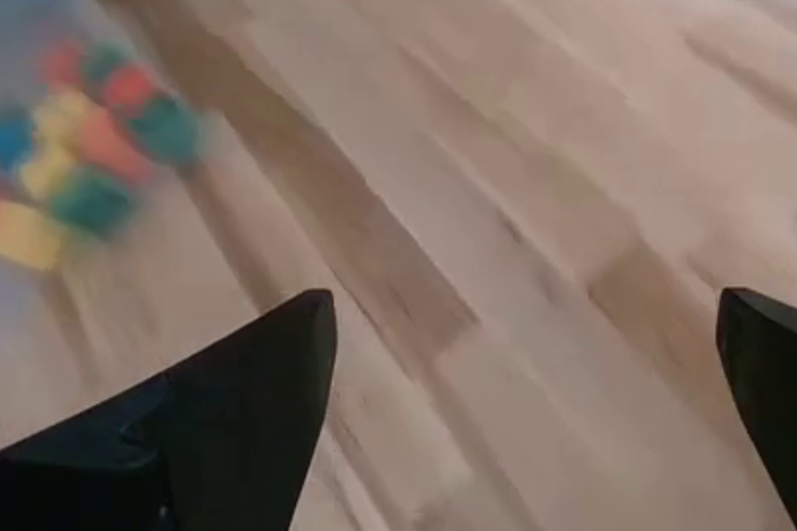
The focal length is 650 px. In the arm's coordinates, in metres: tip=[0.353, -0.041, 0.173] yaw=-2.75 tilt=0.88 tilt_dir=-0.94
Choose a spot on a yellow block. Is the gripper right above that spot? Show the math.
Yellow block: pixel (20, 235)
Going straight down, the gripper lands at: (621, 450)
Error right in the picture ≈ -0.362 m
Error up in the picture ≈ 0.137 m
Picture right, in the arm's axes = (cos(yaw), sin(yaw)) = (cos(-2.75), sin(-2.75)) = (-0.924, -0.382)
Picture up, in the arm's axes = (-sin(yaw), cos(yaw)) = (0.382, -0.924)
Move = error right * picture right + error up * picture up = -0.362 * (-0.924, -0.382) + 0.137 * (0.382, -0.924) = (0.387, 0.012) m
Goal = tip + move = (0.353, -0.041) + (0.387, 0.012) = (0.740, -0.029) m
Distance to move = sqrt(0.387^2 + 0.012^2) = 0.387 m
Lined up (within 0.02 m)? 0.387 >= 0.02, so no
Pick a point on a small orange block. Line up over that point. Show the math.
Small orange block: pixel (128, 160)
Going straight down, the gripper lands at: (621, 450)
Error right in the picture ≈ -0.294 m
Error up in the picture ≈ 0.182 m
Picture right, in the arm's axes = (cos(yaw), sin(yaw)) = (cos(-2.75), sin(-2.75)) = (-0.924, -0.382)
Picture up, in the arm's axes = (-sin(yaw), cos(yaw)) = (0.382, -0.924)
Move = error right * picture right + error up * picture up = -0.294 * (-0.924, -0.382) + 0.182 * (0.382, -0.924) = (0.341, -0.056) m
Goal = tip + move = (0.353, -0.041) + (0.341, -0.056) = (0.694, -0.097) m
Distance to move = sqrt(0.341^2 + (-0.056)^2) = 0.346 m
Lined up already (within 0.02 m)? 0.346 >= 0.02, so no
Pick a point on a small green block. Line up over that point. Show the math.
Small green block: pixel (92, 203)
Going straight down, the gripper lands at: (621, 450)
Error right in the picture ≈ -0.310 m
Error up in the picture ≈ 0.152 m
Picture right, in the arm's axes = (cos(yaw), sin(yaw)) = (cos(-2.75), sin(-2.75)) = (-0.924, -0.382)
Picture up, in the arm's axes = (-sin(yaw), cos(yaw)) = (0.382, -0.924)
Move = error right * picture right + error up * picture up = -0.310 * (-0.924, -0.382) + 0.152 * (0.382, -0.924) = (0.345, -0.022) m
Goal = tip + move = (0.353, -0.041) + (0.345, -0.022) = (0.698, -0.063) m
Distance to move = sqrt(0.345^2 + (-0.022)^2) = 0.346 m
Lined up already (within 0.02 m)? 0.346 >= 0.02, so no
